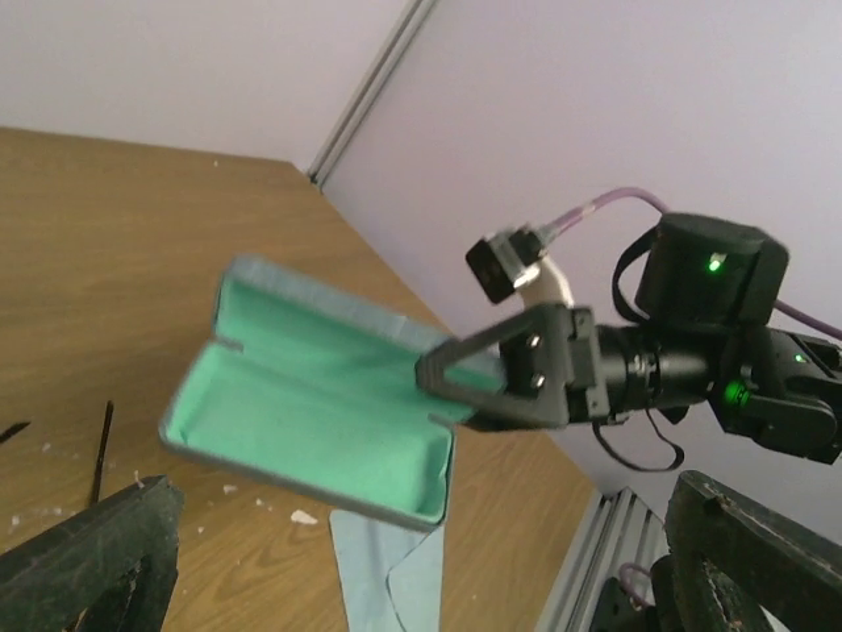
In the wrist camera view, aligning the jaws with the light blue cloth at (x=390, y=565) takes a move of 2.5 cm left and 29.2 cm down.
The axial distance from the jaws to the case at (x=299, y=398) is 18.4 cm.
Ignoring sideways offset, the light blue cloth at (x=390, y=565) is ahead of the fingertips along the gripper's pointing direction by 22.5 cm.
The arm's lateral step to align the jaws with the case at (x=299, y=398) is 7.1 cm left.
